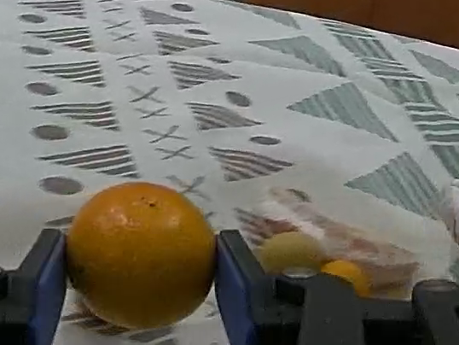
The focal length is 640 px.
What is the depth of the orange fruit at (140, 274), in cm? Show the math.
Real size ≈ 3.3 cm
Edge pixels: (140, 183), (140, 328)
Size in the image = 328 - 183 = 145 px
Distance from the camera = focal length * real size / size in the image = 640 * 3.3 / 145 = 14.6 cm
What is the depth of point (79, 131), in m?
0.340
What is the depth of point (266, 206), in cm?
30.8
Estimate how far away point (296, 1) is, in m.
0.755
